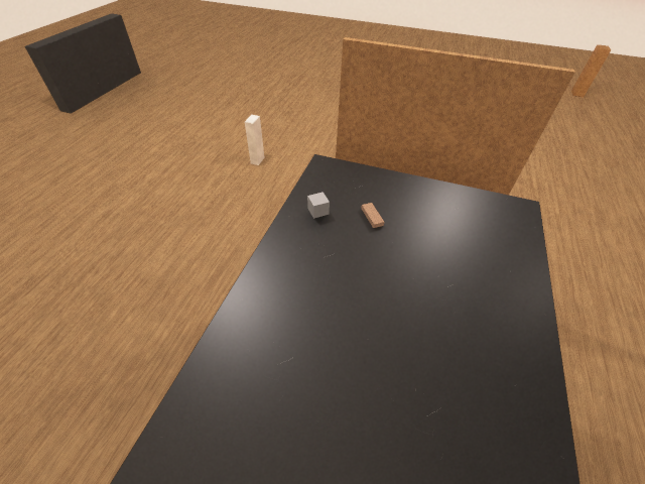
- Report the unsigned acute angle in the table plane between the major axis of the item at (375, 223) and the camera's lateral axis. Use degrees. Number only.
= 71
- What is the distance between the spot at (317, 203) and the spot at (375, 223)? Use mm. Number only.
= 149
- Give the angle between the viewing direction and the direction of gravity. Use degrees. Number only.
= 43
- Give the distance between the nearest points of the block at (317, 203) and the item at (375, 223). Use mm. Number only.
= 88
